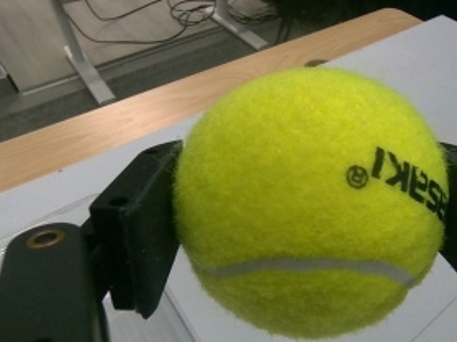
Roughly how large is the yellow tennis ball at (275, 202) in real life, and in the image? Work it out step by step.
Actual span: about 6.9 cm
Opposite edges: (174, 202), (446, 202)
Span in pixels = 446 - 174 = 272 px
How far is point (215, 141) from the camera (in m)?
0.084
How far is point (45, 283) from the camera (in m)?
0.061
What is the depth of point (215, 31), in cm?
204.2
